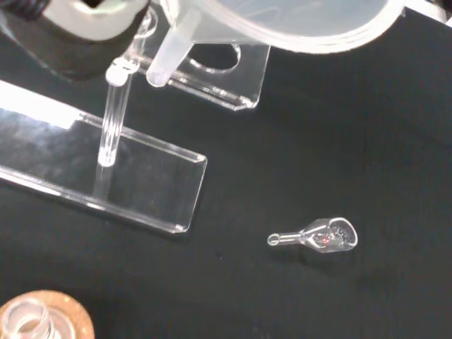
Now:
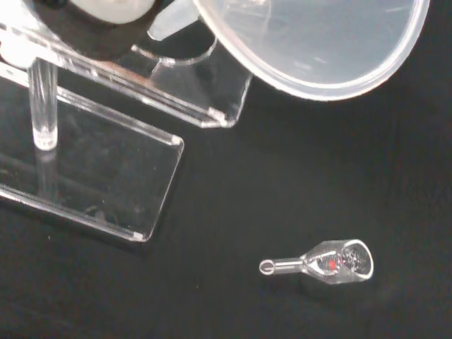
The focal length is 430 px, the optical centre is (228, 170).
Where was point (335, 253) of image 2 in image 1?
[326, 226]
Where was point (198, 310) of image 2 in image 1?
[228, 275]
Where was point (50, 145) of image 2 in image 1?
[109, 162]
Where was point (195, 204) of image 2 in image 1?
[216, 201]
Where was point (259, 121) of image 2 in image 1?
[257, 141]
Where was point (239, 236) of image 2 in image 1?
[252, 223]
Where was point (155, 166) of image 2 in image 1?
[184, 175]
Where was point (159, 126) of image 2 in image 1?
[187, 148]
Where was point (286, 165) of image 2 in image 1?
[281, 171]
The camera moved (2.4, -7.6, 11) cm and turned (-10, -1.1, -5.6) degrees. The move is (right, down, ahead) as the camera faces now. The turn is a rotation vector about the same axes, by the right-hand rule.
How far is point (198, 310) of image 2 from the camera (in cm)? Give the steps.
Match in image 1: (228, 275)
Lens distortion: small
With the camera's turn undone = (228, 275) rotated by (10, 1.1, 5.6) degrees = (230, 198)
Shift in y = 198 - 310 = -112 px
Pixels from centre = 198 - 170 = 28 px
Depth = (focal length × move down - pixels from centre × move ahead) / shift = (430 × (-7.6) - 28 × 11) / (-112) = (-3268 - 308) / (-112) = -3576 / (-112) = 31.9 cm
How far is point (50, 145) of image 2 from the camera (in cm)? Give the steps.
Match in image 1: (109, 162)
Lens distortion: small
With the camera's turn undone = (109, 162) rotated by (10, 1.1, 5.6) degrees = (121, 75)
Shift in x = 121 - 50 = 71 px
Pixels from centre = 121 - 228 = -107 px
Depth = (focal length × move right - pixels from centre × move ahead) / shift = (430 × 2.4 - (-107) × 11) / 71 = (1032 - (-1177)) / 71 = 2209 / 71 = 31.1 cm
